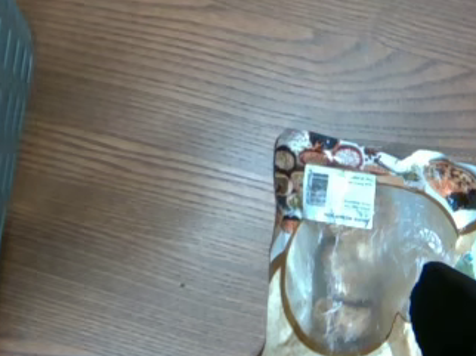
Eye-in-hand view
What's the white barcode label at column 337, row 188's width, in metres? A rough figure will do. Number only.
0.05
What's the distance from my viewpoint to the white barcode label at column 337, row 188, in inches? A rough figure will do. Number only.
13
